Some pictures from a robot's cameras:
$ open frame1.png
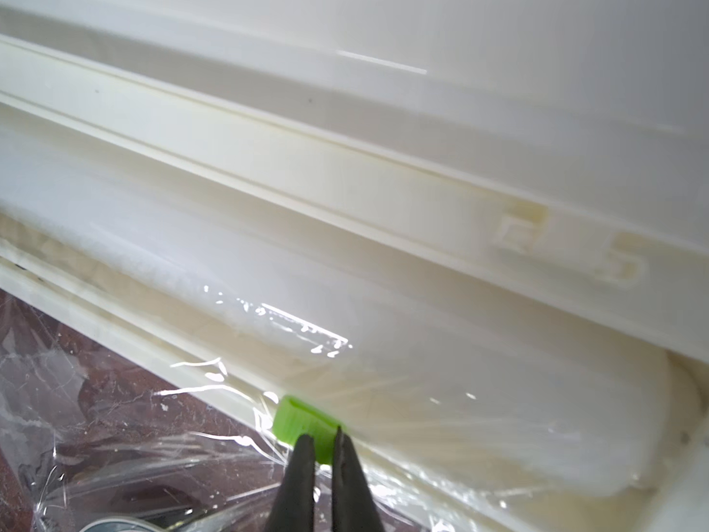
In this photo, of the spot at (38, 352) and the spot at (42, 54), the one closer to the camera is the spot at (42, 54).
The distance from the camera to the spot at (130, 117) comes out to 0.087 meters.
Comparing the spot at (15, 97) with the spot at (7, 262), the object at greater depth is the spot at (7, 262).
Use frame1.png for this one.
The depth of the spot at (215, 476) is 0.213 meters.
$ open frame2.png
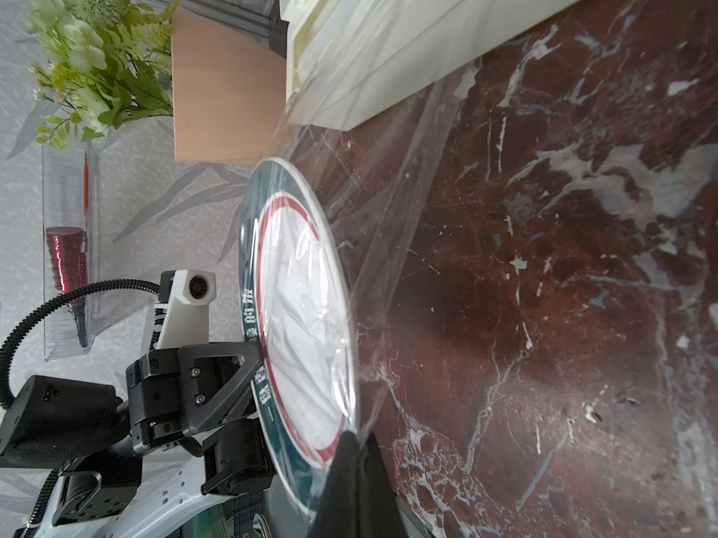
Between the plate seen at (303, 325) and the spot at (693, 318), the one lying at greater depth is the plate seen at (303, 325).
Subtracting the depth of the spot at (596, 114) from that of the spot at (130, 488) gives 0.140 meters.
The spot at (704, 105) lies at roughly 0.121 meters from the camera.
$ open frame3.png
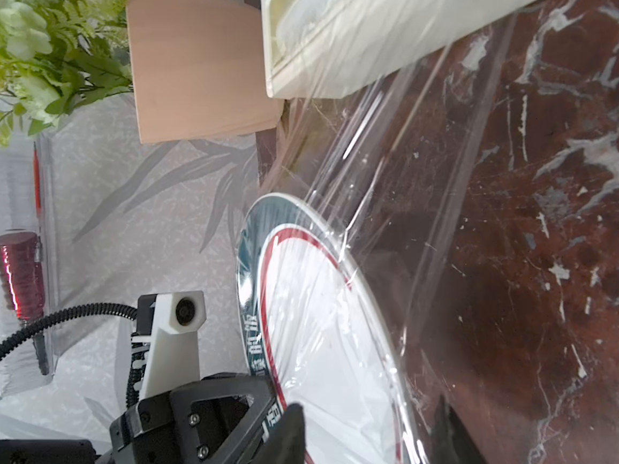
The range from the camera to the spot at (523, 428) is 0.197 meters.
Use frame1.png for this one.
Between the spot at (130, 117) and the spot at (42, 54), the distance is 0.035 meters.
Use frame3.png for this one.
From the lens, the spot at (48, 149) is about 0.667 meters away.
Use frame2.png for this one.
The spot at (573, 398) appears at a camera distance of 0.163 meters.
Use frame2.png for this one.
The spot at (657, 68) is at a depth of 0.132 meters.
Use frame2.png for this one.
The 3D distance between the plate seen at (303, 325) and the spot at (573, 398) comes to 0.153 meters.
